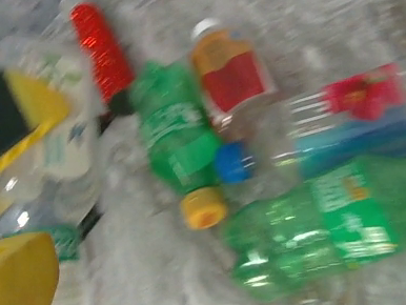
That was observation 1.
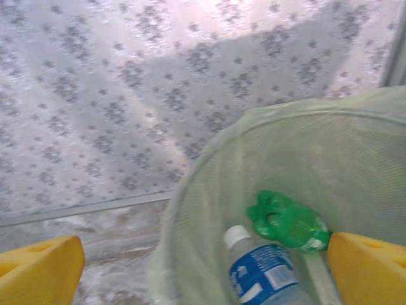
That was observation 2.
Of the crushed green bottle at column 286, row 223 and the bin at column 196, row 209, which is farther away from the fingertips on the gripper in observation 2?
crushed green bottle
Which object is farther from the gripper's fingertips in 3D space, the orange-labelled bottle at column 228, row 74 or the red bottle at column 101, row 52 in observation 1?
red bottle
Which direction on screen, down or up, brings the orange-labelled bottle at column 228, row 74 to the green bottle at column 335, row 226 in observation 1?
down
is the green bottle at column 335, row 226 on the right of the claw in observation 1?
yes
